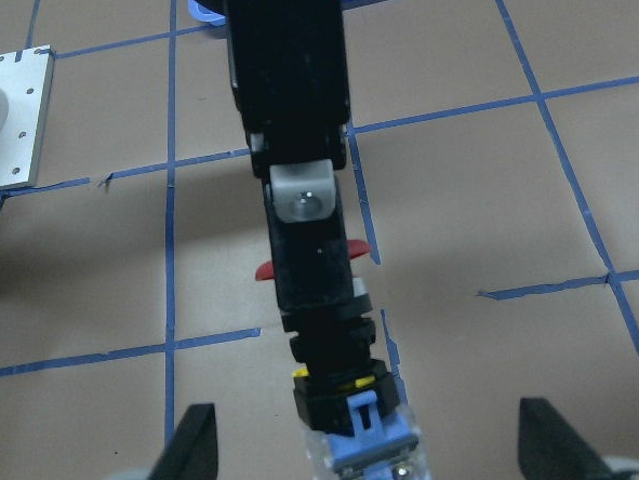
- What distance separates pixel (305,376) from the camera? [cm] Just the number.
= 29.5
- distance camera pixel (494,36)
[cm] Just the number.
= 67.2
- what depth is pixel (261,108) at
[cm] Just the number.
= 23.7
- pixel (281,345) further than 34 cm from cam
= yep
